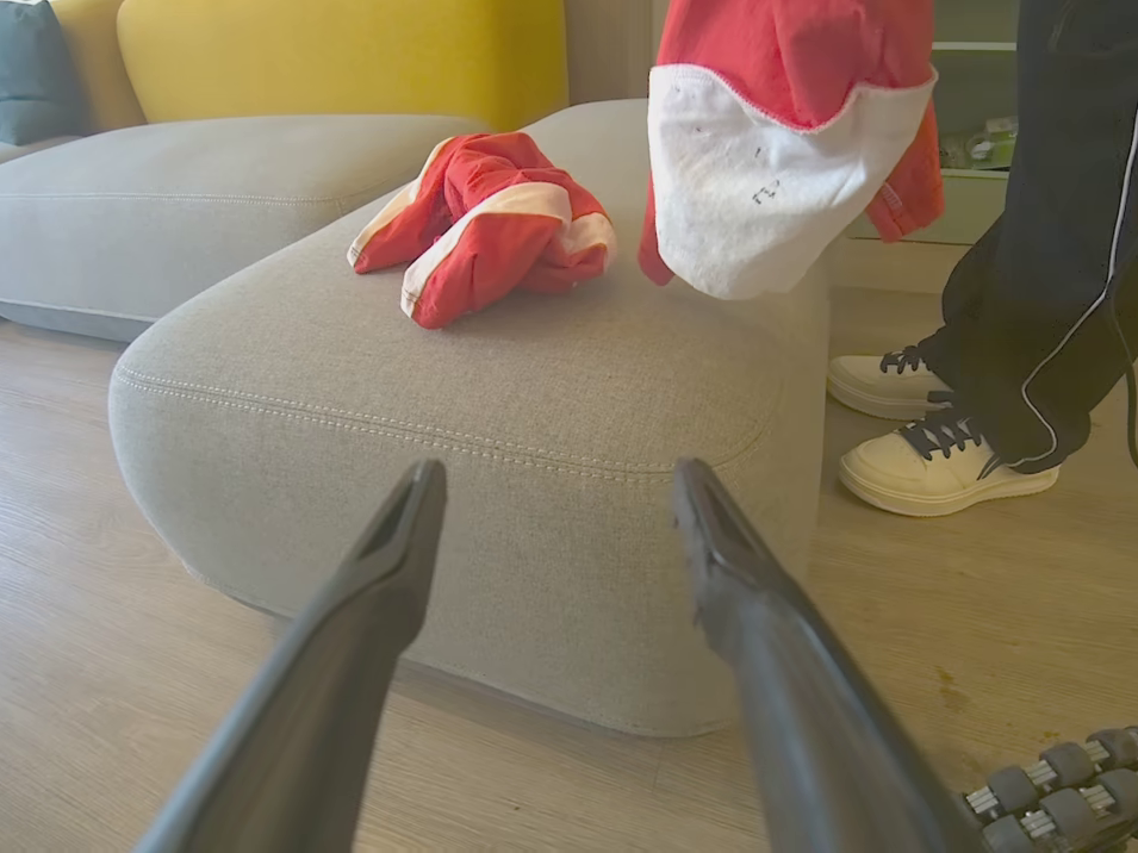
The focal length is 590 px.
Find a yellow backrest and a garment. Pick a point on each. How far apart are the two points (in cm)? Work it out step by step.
Yellow backrest: at (231, 56), depth ≈ 131.5 cm
Garment: at (497, 229), depth ≈ 35.6 cm
Offset across the image ≈ 101.8 cm
Depth offset = 131.5 − 35.6 = 95.9 cm
Total distance = √(offset across the image² + depth offset²) = √(101.8² + 95.9²) = 139.9 cm
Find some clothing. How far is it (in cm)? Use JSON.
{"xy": [1026, 354], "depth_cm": 61.8}
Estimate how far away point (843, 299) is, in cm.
122.8
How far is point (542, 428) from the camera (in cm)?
34.4
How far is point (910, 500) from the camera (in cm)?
72.7
